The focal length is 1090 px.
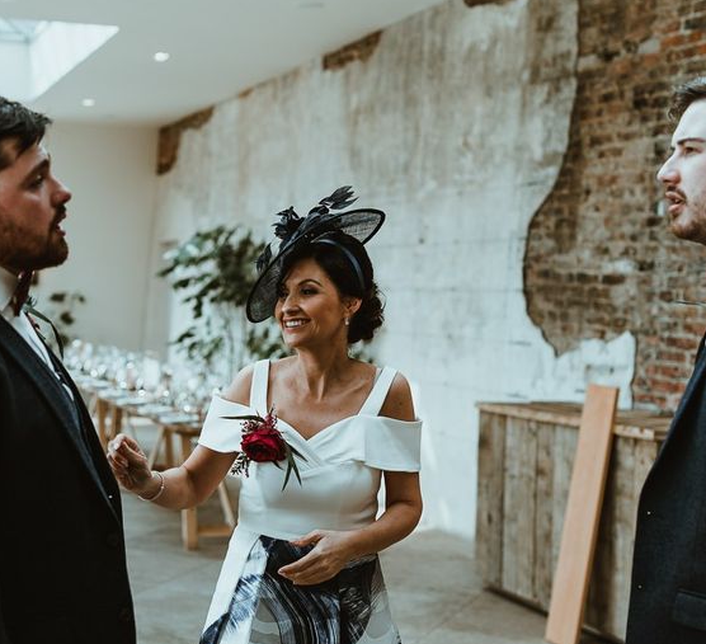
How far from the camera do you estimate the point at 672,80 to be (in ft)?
19.1

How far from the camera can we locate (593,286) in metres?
6.34

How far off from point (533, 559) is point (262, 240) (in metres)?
6.46

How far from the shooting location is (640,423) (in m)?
4.95

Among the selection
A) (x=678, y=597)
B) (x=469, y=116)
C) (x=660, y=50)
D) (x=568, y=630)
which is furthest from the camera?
(x=469, y=116)

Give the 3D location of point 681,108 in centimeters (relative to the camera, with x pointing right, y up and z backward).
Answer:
(58, 37, -190)

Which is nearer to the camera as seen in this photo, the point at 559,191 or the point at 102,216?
the point at 559,191

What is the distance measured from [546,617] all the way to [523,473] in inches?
28.9

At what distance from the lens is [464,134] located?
7.66m

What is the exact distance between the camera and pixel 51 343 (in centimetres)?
216

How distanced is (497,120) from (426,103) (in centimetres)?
105

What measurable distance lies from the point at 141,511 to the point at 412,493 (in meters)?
5.78

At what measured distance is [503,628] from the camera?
5279mm

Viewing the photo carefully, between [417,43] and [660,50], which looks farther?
[417,43]

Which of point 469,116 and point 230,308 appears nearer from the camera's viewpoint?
point 469,116

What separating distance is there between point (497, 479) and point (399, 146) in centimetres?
359

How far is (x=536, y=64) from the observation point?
6.92 meters

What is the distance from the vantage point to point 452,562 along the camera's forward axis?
262 inches

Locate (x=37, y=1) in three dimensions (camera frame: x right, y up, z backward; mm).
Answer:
(-2385, 2421, -8394)

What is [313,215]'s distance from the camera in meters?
2.60

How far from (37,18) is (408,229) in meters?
3.50

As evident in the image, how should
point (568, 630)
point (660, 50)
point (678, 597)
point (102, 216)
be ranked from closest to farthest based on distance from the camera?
point (678, 597), point (568, 630), point (660, 50), point (102, 216)

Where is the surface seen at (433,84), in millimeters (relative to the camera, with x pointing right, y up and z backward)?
(600, 1765, -8105)
